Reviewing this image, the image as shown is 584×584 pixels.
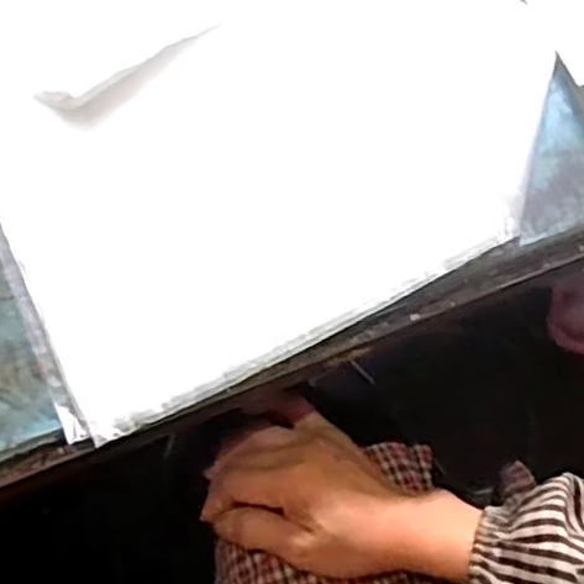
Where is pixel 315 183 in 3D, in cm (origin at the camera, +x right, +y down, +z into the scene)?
(1.5, -6.8, 49.9)

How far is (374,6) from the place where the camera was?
0.540 meters

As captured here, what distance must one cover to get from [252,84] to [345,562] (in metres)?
0.303

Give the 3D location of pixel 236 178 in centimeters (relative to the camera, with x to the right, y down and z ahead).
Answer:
(-3.5, -7.2, 50.4)

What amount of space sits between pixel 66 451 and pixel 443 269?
0.222 metres

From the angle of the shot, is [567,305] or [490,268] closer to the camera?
[490,268]

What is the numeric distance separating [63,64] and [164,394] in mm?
234

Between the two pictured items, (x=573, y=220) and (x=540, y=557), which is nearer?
(x=540, y=557)

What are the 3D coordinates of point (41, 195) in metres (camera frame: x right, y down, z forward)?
(-0.151, -0.059, 0.485)

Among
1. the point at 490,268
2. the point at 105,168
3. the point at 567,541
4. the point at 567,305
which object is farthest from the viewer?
the point at 567,305

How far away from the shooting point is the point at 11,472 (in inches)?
16.47

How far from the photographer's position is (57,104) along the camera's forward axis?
505mm

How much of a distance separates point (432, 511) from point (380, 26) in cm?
31.4

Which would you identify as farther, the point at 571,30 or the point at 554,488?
the point at 571,30

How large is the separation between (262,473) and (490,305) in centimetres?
68.7

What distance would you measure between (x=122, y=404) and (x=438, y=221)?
0.202m

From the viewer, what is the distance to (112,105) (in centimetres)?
51.3

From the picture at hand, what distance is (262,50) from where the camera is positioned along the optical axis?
0.531 m

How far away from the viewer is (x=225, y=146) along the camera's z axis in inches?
20.35

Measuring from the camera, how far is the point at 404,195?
0.480 m

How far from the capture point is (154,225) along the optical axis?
0.485 metres

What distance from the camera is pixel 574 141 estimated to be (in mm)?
483

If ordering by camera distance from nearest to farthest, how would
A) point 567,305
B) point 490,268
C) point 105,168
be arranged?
point 490,268
point 105,168
point 567,305
